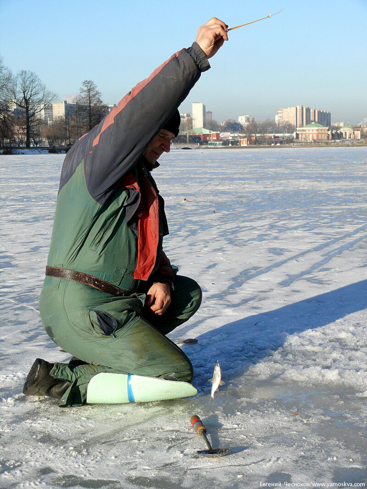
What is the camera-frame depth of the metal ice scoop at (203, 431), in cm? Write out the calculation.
Edges: (191, 416), (227, 453)
Actual span across the view ~ 20.4 cm
Span in the image = sqrt((227 - 191)**2 + (453 - 416)**2) = 52 px
Focal length ~ 500 px
Distance = focal length * actual span / span in the image = 500 * 20.4 / 52 = 196.2 cm
